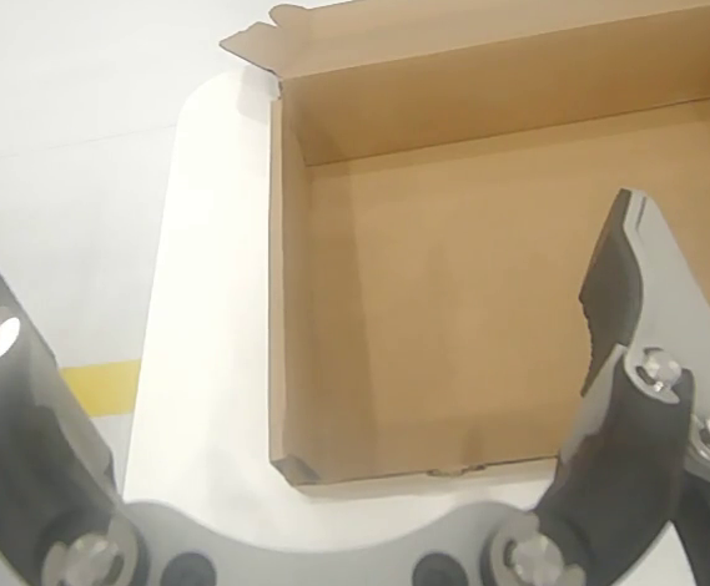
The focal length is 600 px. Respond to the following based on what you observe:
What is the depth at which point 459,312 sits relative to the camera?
341 millimetres

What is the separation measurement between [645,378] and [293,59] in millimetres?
378

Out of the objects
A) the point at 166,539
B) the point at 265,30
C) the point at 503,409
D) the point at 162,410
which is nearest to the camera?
the point at 166,539

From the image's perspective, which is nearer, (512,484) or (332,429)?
(512,484)

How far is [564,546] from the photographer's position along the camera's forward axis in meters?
0.069

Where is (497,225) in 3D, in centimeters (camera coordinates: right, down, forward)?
(8.6, -4.1, 36.3)

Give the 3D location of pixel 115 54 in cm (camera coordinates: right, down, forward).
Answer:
(-74.2, -72.5, 170.6)

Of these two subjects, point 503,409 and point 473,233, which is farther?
point 473,233

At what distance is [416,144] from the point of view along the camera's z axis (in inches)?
15.54

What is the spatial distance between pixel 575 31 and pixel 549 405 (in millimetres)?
217

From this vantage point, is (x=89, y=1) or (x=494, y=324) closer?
(x=494, y=324)

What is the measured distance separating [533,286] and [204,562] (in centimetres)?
29.9

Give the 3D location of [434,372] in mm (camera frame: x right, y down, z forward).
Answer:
(42, 40, 329)

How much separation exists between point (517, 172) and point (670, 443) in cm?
31.8

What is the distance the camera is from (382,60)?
35.4cm

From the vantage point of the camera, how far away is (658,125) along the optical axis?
37.6 cm

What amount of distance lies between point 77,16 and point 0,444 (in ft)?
7.200

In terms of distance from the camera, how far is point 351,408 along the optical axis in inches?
12.86

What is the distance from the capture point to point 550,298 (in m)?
0.337

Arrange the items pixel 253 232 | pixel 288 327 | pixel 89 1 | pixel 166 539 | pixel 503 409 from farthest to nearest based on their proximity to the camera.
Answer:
pixel 89 1 > pixel 253 232 > pixel 503 409 > pixel 288 327 > pixel 166 539

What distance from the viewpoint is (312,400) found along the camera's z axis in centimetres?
31.0

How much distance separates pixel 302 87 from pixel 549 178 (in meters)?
0.166

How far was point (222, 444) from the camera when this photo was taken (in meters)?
0.328
